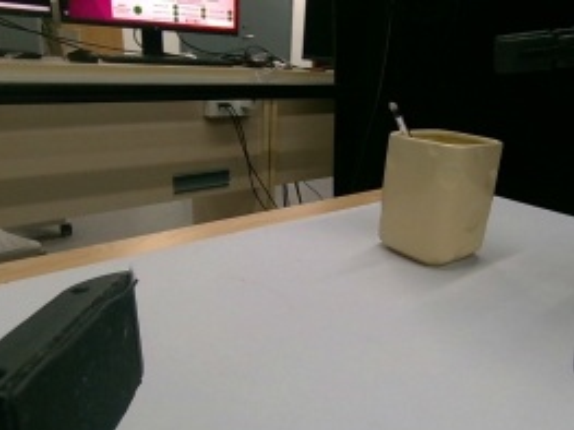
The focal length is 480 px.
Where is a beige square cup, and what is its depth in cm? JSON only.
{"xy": [441, 162], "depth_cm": 38.9}
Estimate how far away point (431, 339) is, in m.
0.318
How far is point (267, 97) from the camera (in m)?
1.359
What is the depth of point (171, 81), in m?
1.122
